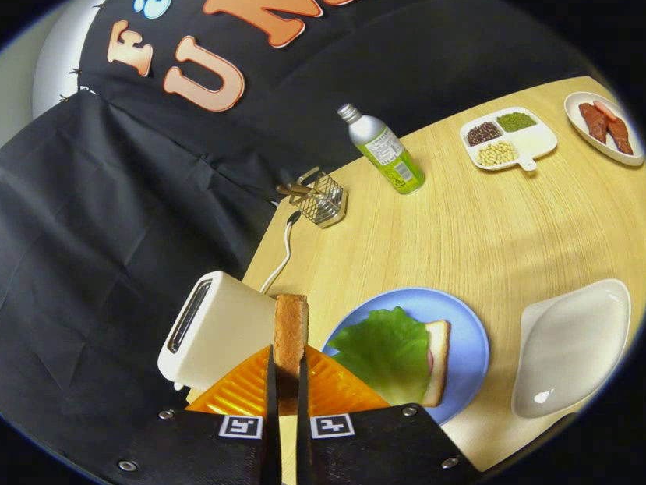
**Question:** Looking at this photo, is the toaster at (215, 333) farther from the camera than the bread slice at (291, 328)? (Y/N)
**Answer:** Y

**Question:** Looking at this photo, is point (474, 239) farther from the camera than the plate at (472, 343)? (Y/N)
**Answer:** Y

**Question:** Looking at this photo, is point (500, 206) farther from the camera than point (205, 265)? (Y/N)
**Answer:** N

